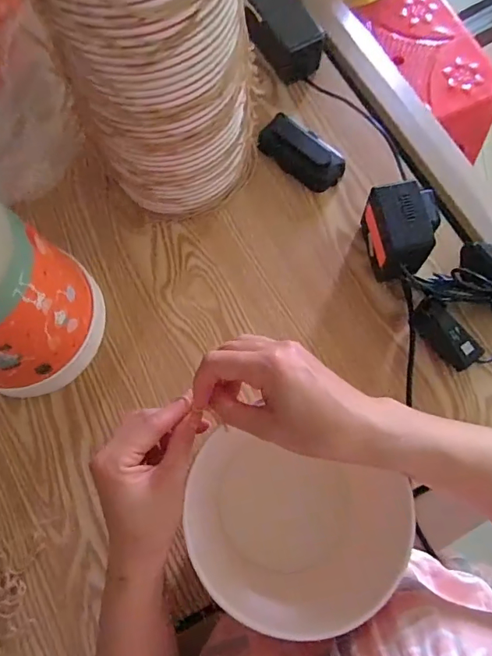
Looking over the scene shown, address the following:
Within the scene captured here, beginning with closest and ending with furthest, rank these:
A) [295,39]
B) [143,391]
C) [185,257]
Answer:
[143,391]
[185,257]
[295,39]

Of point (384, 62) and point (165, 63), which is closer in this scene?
point (165, 63)

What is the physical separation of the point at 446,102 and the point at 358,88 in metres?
0.327

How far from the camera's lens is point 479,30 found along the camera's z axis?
1672mm

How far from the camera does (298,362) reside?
282 mm

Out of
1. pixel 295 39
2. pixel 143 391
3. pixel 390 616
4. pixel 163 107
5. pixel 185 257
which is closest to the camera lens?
pixel 390 616

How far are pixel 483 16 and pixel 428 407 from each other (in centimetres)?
176.0

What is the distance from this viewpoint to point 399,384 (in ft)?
1.527

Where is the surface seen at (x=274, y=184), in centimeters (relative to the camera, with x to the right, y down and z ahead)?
(3.4, -16.8, 55.5)

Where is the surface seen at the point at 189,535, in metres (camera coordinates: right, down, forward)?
(-0.040, 0.146, 0.304)

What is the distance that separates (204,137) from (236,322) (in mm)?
186

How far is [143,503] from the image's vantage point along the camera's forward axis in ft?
0.936

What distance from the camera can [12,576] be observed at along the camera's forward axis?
1.350 feet

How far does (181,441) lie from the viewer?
309 millimetres

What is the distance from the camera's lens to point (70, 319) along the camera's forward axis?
42.9 cm

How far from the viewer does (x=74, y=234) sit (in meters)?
0.538

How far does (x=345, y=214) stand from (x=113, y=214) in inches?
10.76

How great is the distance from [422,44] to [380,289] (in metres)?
0.597

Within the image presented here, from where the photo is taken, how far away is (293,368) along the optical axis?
0.276 meters

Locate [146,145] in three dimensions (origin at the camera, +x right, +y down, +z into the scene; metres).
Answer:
(-0.093, -0.169, 0.439)

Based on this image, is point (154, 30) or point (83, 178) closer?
point (154, 30)

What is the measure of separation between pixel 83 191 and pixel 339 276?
1.050 ft

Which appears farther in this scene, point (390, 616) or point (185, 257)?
point (185, 257)
